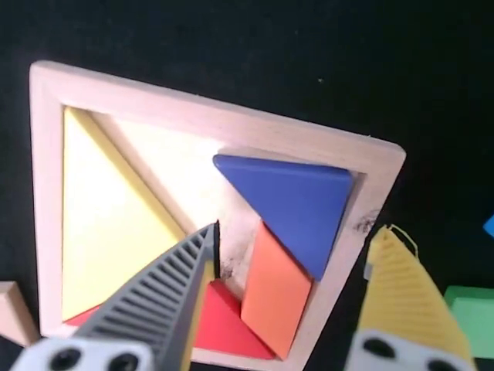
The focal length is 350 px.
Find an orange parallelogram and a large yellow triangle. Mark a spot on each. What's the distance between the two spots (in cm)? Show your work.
Orange parallelogram: at (273, 290), depth ≈ 16.0 cm
Large yellow triangle: at (108, 217), depth ≈ 14.6 cm
Difference across the image ≈ 7.8 cm
Depth difference = 16.0 - 14.6 = 1.4 cm
Total distance = sqrt(difference across the image^2 + depth difference^2) = sqrt(7.8^2 + 1.4^2) = 7.9 cm
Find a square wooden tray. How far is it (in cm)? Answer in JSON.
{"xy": [231, 124], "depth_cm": 12.8}
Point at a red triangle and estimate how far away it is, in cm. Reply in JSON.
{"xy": [220, 329], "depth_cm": 17.0}
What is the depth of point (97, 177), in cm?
13.8
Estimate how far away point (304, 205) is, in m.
0.141
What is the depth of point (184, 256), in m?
0.108
